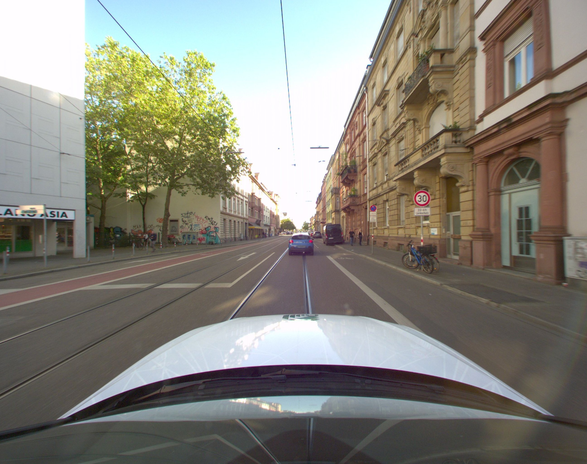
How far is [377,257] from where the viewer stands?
40.2ft

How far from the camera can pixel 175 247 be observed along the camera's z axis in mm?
23819

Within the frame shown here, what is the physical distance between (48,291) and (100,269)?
5.00 meters

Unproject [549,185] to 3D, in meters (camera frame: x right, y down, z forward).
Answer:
(6.66, -1.17, 5.81)

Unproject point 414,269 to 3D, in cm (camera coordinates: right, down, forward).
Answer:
(451, 146, 844)

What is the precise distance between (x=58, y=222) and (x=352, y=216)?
2766 centimetres

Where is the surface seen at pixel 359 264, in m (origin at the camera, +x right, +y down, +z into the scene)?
(2.94, 1.58, 10.42)

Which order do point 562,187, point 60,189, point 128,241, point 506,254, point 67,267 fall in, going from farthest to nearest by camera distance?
point 128,241 > point 60,189 > point 67,267 > point 506,254 > point 562,187

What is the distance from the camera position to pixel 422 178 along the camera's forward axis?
1085 cm

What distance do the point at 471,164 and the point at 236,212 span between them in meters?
33.3

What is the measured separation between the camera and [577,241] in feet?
16.7

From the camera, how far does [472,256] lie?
27.9 feet

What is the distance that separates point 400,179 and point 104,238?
1128 inches

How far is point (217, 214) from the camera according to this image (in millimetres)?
29678

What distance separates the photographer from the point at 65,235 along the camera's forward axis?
22736 mm

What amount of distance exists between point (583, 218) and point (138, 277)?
13225 millimetres

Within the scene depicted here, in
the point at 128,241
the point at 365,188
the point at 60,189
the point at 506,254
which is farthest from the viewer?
the point at 128,241

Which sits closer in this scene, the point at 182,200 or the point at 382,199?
the point at 382,199

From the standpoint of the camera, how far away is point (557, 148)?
5.80 meters

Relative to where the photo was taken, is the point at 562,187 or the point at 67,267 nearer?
the point at 562,187

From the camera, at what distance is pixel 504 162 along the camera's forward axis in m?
7.40

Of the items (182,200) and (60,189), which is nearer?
(60,189)

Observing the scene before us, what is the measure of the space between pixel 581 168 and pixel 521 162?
335 centimetres
